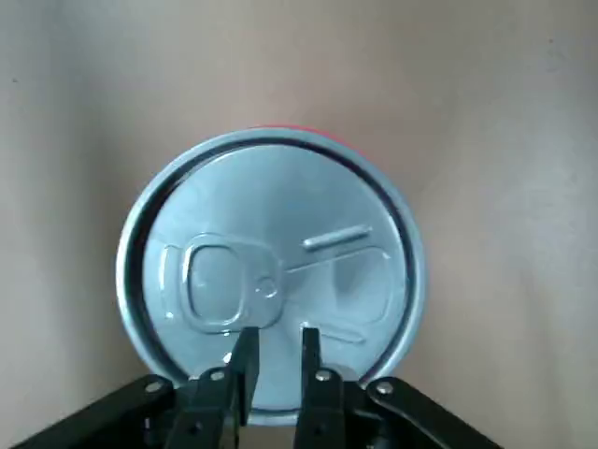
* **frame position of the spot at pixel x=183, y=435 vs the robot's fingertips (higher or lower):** Lower
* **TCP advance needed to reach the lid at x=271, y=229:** 0.049 m
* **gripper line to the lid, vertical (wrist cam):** Up 0.045 m
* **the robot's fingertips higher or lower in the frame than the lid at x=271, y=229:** Lower
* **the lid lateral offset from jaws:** Left 0.009 m
